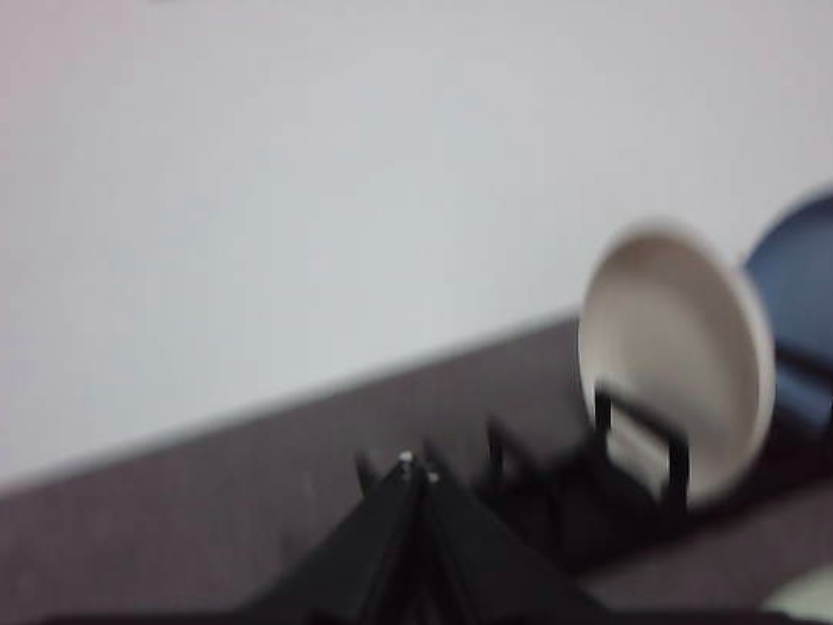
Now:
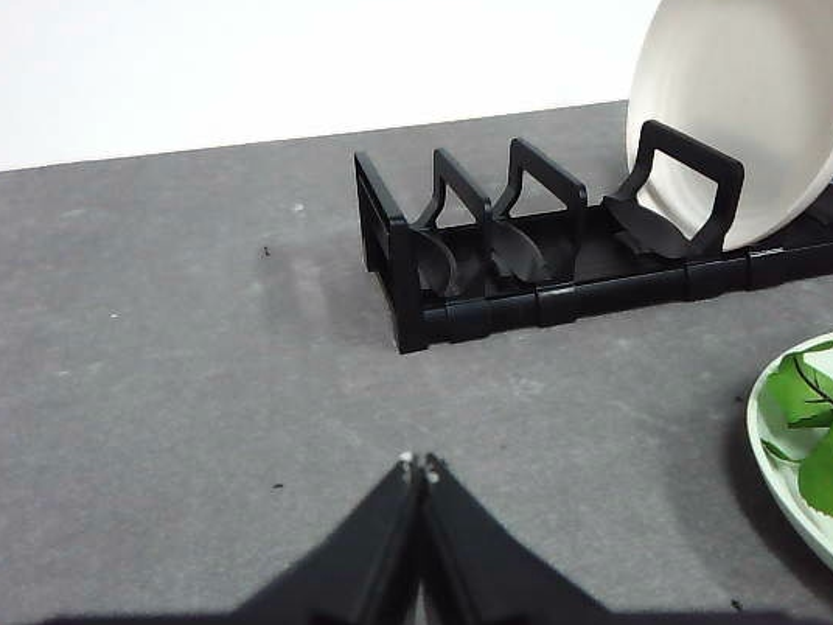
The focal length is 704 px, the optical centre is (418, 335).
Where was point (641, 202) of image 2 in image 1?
[610, 451]
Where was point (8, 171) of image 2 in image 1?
[39, 479]
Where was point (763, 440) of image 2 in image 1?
out of view
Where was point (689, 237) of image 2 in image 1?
[656, 482]
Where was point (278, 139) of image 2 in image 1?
[278, 400]
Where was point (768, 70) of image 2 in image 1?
[688, 345]
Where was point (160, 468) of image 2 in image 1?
out of view
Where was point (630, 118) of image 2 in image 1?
[584, 375]
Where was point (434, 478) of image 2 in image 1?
on the gripper
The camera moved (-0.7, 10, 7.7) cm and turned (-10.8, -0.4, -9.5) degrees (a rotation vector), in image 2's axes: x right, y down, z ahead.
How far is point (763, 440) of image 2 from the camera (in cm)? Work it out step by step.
In image 1: out of view, so can't triangulate
Depth ≈ 28.1 cm
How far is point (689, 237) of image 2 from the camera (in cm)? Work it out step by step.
In image 1: (656, 482)
Lens distortion: small
Without the rotation = (656, 482) rotated by (10.8, 0.4, 9.5) degrees = (639, 384)
Shift in y = 384 - 237 = 147 px
Pixels from centre = 384 - 335 = 49 px
Depth = (focal length × move down - pixels from centre × move ahead) / shift = (704 × 10 - 49 × 7.7) / 147 = (7040 - 377.3) / 147 = 6662.7 / 147 = 45.3 cm
